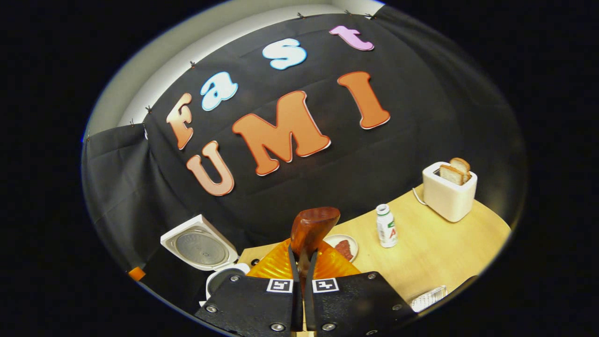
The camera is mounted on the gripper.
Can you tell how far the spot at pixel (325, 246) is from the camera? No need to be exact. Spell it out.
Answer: Five inches
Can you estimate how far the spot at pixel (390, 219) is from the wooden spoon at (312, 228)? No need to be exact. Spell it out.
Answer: Fourteen inches
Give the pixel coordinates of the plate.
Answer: (353, 246)
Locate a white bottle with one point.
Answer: (386, 225)
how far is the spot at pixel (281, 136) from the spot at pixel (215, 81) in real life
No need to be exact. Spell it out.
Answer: Twenty inches
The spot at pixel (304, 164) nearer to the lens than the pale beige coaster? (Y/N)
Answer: Not in frame
